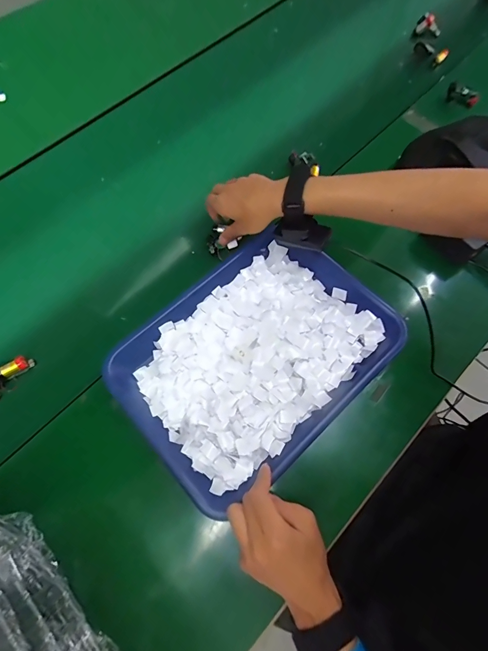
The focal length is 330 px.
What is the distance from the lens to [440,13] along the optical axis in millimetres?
1249

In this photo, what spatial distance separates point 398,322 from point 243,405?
0.754ft

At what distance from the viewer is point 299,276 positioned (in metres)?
0.483

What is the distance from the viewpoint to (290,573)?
299 mm

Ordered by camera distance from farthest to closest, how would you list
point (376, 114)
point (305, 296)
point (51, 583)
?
point (376, 114) → point (305, 296) → point (51, 583)

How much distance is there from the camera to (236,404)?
16.21 inches

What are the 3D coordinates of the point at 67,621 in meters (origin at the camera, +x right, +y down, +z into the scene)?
(-0.179, 0.301, 0.335)

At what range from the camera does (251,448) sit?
38.8 cm

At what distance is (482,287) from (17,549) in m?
0.665

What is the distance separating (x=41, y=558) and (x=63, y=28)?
922 mm

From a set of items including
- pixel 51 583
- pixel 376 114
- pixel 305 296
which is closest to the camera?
pixel 51 583

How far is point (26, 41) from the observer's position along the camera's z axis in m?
0.658

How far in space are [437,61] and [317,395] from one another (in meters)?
0.741

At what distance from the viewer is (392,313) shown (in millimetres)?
436

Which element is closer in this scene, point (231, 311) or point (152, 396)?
point (152, 396)

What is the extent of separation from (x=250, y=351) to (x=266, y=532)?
0.205 m

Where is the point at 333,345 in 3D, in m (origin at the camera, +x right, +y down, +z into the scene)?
(0.118, 0.026, 0.432)

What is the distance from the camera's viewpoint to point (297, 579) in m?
0.302

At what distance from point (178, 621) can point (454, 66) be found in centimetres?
106.8

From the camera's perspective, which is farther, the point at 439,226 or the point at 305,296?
the point at 305,296

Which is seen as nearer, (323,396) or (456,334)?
(323,396)

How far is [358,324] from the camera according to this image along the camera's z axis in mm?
451

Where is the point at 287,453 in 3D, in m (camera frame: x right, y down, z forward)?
(0.050, 0.148, 0.380)
